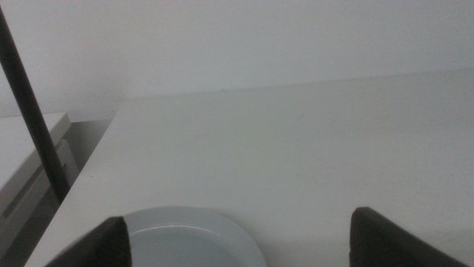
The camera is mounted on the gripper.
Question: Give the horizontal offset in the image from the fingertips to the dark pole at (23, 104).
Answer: 22.1 cm left

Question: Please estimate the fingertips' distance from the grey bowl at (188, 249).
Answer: 21.6 cm

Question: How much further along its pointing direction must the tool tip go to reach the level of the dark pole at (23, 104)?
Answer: 27.4 cm

